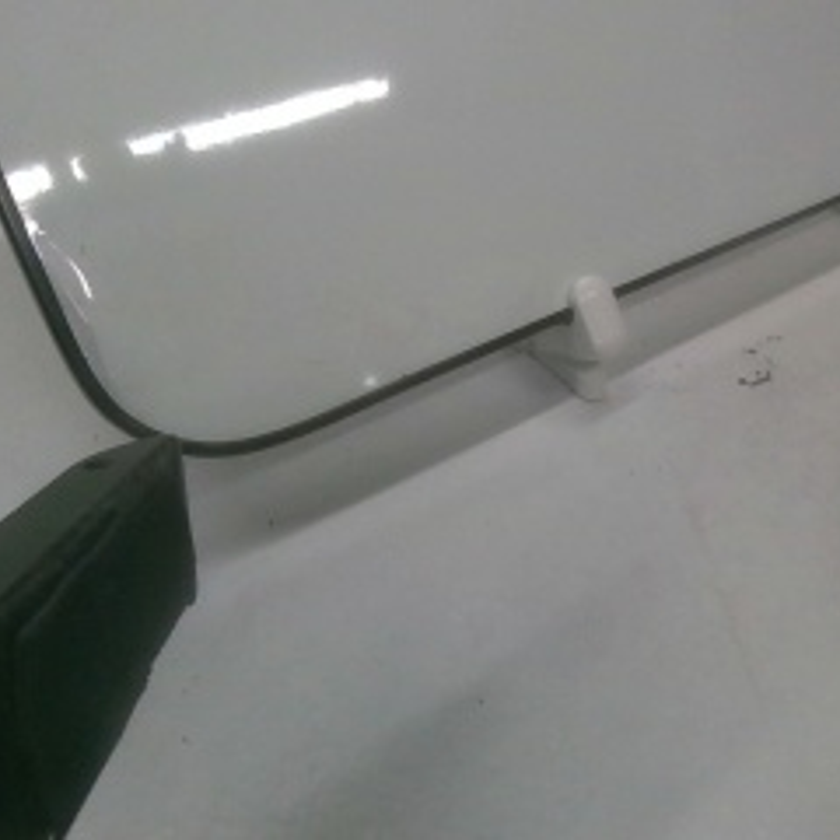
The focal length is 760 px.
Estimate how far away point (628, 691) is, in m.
0.161
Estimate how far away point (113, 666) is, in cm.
7.4
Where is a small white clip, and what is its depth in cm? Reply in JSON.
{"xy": [579, 344], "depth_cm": 20.8}
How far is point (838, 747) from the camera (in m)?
0.155
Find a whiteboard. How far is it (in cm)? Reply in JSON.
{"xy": [316, 187], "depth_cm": 17.0}
